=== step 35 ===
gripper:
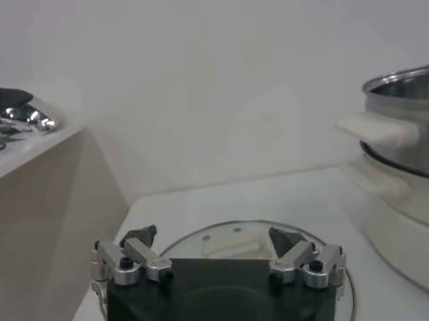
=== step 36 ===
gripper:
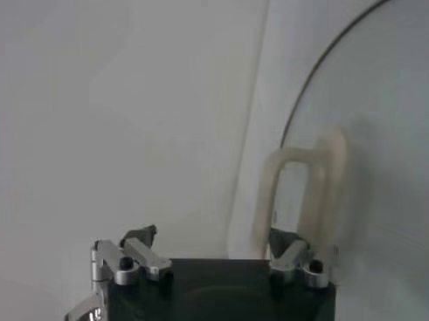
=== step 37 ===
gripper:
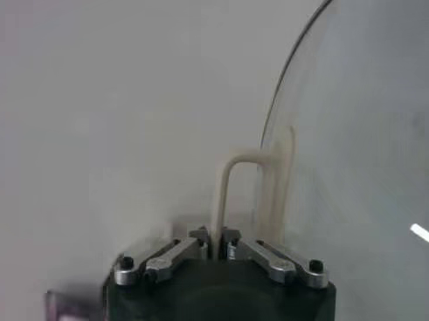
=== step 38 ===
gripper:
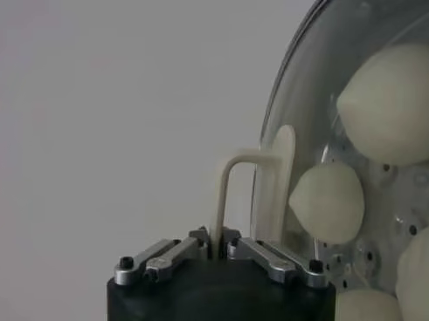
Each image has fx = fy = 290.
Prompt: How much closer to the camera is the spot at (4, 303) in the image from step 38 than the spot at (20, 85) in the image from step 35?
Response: 3.8 in.

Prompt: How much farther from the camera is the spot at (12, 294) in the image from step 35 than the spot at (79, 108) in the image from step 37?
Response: 12.8 in.

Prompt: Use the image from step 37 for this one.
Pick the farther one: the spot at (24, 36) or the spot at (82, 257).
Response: The spot at (82, 257).

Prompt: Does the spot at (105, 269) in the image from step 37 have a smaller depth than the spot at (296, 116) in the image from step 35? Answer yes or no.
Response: Yes.

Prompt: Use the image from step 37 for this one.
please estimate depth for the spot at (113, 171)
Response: ~20.4 in.

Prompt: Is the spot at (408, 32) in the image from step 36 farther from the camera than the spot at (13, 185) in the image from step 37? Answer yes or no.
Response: No.

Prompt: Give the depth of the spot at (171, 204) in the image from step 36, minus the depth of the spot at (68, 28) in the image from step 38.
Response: 4.1 in.

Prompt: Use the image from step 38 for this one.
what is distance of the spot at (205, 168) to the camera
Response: ~19.6 in.

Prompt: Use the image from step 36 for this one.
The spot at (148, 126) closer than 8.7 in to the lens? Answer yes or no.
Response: No.

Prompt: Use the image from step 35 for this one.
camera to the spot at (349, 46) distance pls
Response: ~23.1 in.

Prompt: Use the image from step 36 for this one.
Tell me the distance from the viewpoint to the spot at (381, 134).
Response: ~7.0 in.

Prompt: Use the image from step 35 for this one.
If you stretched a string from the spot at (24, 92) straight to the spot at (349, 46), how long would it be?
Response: ~26.4 in.

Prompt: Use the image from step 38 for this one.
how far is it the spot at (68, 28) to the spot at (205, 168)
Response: ~12.0 in.

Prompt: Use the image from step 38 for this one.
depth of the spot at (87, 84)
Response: ~17.3 in.

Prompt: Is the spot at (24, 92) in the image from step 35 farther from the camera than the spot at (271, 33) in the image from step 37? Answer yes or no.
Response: Yes.

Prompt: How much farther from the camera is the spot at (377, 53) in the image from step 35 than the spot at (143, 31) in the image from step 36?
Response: 6.4 in.

